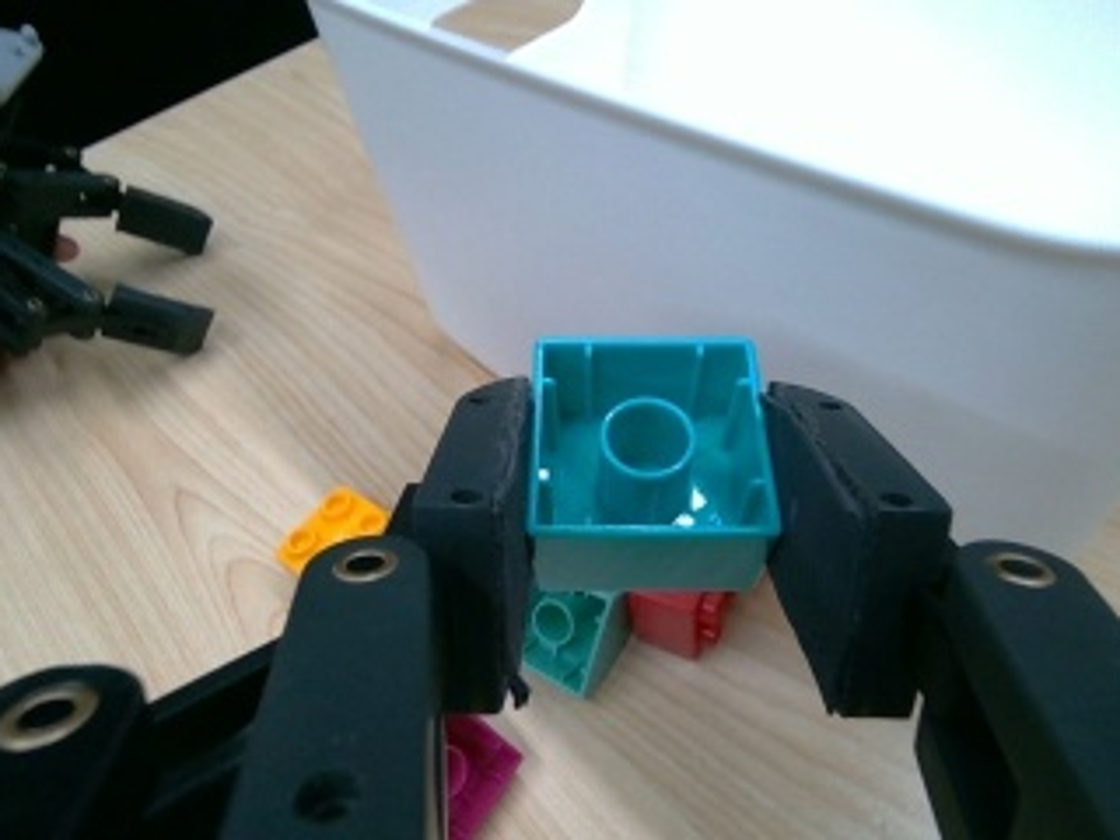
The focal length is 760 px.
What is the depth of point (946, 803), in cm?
6.8
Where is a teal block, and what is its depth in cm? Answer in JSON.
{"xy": [652, 502], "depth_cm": 10.0}
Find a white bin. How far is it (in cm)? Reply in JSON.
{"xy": [1100, 183], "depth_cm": 25.2}
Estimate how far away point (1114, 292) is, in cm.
10.2
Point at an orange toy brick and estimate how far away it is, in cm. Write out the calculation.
Position in the image: (348, 516)
Edges: (297, 572), (369, 500)
Apparent span = sqrt((369 - 297)^2 + (572 - 500)^2) = 102 px
Physical span ≈ 3.1 cm
Distance = focal length * physical span / apparent span = 760 * 3.1 / 102 = 23.1 cm
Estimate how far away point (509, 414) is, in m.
0.096
